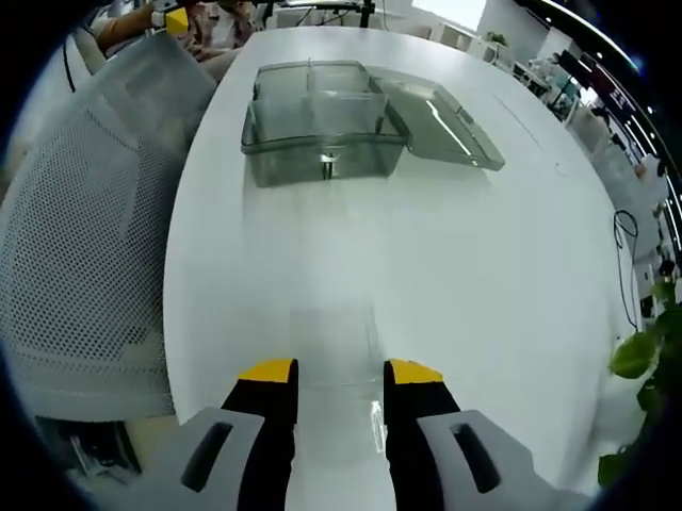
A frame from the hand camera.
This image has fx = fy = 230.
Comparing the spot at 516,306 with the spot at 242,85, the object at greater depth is the spot at 242,85.
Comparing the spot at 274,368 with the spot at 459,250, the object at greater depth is the spot at 459,250.
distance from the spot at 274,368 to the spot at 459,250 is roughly 15 cm
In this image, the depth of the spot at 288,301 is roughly 13 cm.
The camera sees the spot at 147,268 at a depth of 13 cm.
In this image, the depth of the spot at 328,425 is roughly 11 cm.
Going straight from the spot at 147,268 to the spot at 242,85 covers 28 cm.
